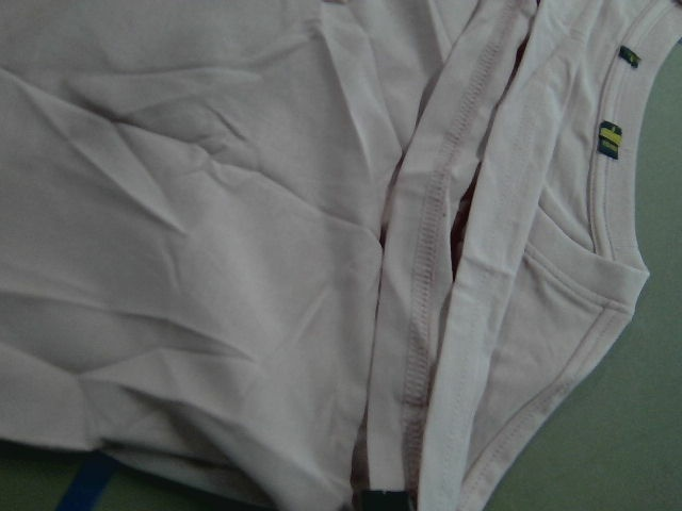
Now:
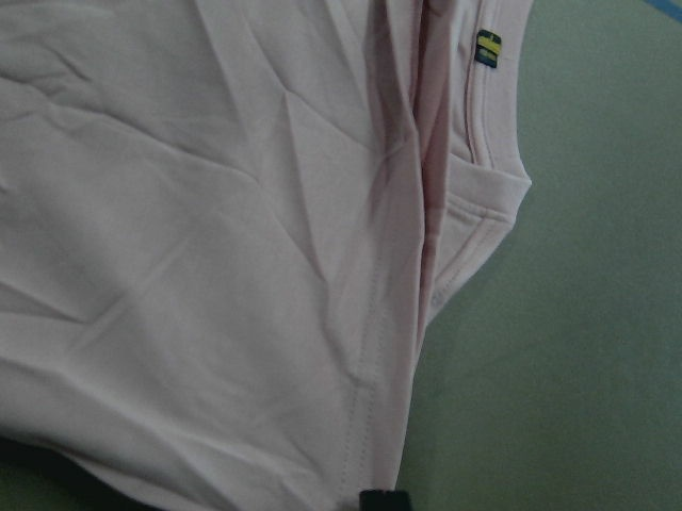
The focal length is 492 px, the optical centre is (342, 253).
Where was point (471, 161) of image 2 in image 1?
[593, 250]
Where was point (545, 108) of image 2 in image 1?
[660, 198]
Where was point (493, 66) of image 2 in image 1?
[615, 157]
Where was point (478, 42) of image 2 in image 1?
[601, 133]
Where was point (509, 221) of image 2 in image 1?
[629, 313]
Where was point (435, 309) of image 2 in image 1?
[561, 397]
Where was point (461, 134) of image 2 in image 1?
[584, 223]
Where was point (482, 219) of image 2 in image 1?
[603, 309]
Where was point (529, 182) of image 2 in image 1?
[647, 274]
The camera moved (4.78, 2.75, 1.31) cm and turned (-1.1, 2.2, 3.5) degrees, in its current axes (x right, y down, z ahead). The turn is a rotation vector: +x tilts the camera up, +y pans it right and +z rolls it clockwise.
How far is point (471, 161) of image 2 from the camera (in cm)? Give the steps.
Match in image 1: (593, 250)
Lens distortion: small
Corrected for the turn = (593, 250) rotated by (1.1, -2.2, -3.5) degrees = (569, 226)
Disparity in x = 569 − 471 = 98 px
Pixels from centre = 569 − 342 = 227 px
Depth = (focal length × move right − pixels from centre × move ahead) / disparity = (492 × 4.78 − 227 × 1.31) / 98 = (2351.76 − 297.37) / 98 = 2054.39 / 98 = 21.0 cm
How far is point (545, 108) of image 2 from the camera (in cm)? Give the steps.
Match in image 1: (660, 198)
Lens distortion: small
Corrected for the turn = (660, 198) rotated by (1.1, -2.2, -3.5) degrees = (631, 171)
Disparity in x = 631 − 545 = 86 px
Pixels from centre = 631 − 342 = 289 px
Depth = (focal length × move right − pixels from centre × move ahead) / disparity = (492 × 4.78 − 289 × 1.31) / 86 = (2351.76 − 378.59) / 86 = 1973.17 / 86 = 22.9 cm
